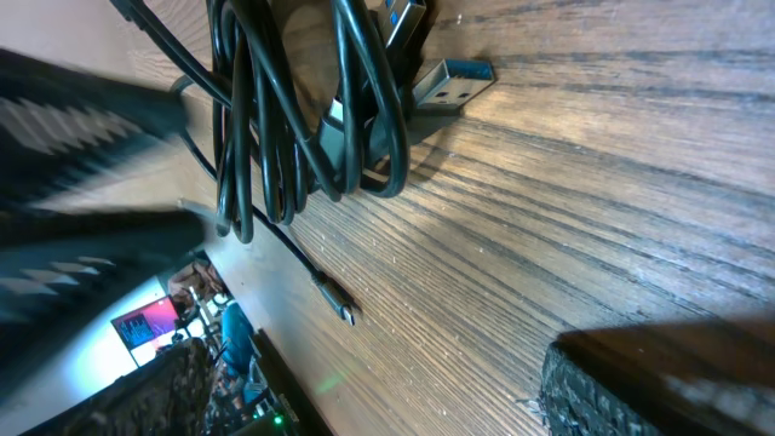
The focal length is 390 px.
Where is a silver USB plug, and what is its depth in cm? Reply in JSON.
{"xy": [458, 79], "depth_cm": 7.8}
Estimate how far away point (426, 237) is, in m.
0.123
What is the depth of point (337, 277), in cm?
20.6
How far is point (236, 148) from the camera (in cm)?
11.5
